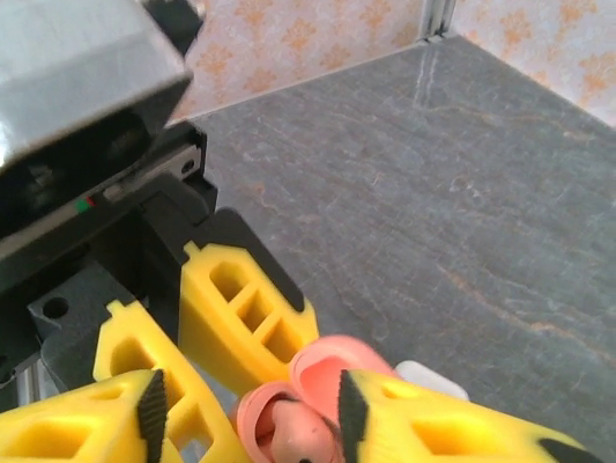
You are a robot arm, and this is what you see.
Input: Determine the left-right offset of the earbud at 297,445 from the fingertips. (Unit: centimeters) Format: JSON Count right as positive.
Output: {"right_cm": 1.1}
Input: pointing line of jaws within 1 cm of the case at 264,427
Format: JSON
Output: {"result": false}
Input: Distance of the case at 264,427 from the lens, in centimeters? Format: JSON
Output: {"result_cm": 11.4}
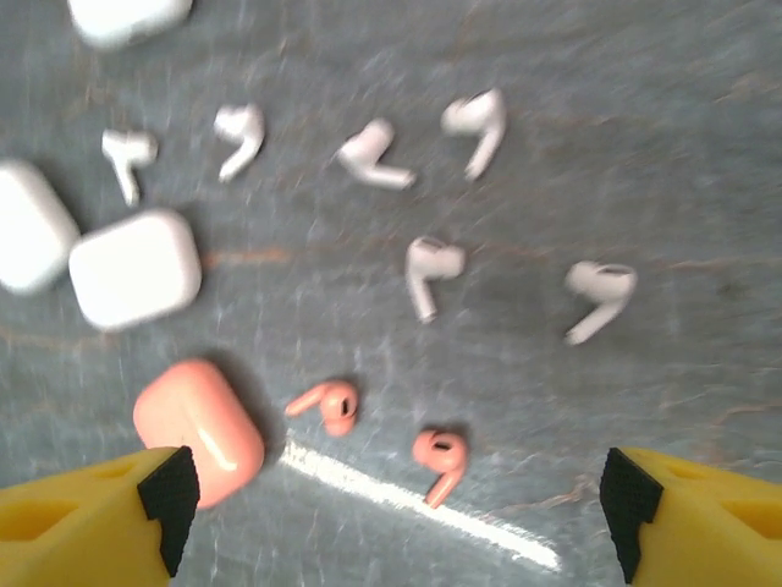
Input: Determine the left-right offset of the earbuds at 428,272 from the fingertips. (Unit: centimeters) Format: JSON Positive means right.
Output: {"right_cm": 1.2}
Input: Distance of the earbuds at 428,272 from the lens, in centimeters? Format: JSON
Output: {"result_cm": 18.9}
